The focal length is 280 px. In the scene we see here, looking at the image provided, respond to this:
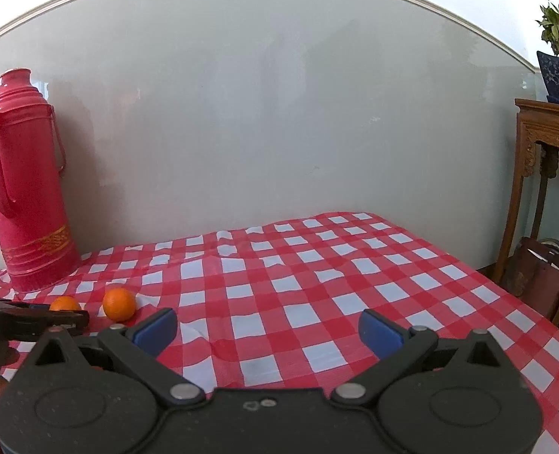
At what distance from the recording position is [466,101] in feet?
1.942

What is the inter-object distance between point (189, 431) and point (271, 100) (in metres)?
0.518

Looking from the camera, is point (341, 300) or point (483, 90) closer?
point (341, 300)

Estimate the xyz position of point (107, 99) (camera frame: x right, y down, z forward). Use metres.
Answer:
(-0.303, -0.234, 0.397)

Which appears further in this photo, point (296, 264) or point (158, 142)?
point (158, 142)

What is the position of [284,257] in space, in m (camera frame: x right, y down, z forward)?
(0.008, 0.043, 0.401)

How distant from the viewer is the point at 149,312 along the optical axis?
0.278 metres

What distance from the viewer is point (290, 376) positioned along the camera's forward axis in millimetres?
200

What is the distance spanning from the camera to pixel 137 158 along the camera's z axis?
0.447 metres

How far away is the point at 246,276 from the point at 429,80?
2.042ft

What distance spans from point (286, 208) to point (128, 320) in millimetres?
367

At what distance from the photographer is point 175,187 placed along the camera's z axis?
48.3cm

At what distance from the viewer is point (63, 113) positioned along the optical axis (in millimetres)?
375

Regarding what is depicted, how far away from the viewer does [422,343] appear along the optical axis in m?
0.074

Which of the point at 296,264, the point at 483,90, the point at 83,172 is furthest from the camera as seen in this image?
the point at 483,90

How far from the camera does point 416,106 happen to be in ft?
1.834

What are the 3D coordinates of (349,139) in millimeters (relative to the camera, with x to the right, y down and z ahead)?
(144, -179, 543)

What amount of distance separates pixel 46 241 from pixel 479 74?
1093 mm

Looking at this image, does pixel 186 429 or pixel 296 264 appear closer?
pixel 186 429

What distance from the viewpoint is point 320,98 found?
0.502 meters

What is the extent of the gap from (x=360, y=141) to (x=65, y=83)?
603 millimetres

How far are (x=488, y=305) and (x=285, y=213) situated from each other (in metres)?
0.399

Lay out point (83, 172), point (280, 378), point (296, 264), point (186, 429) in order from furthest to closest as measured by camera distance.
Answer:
point (83, 172) → point (296, 264) → point (280, 378) → point (186, 429)
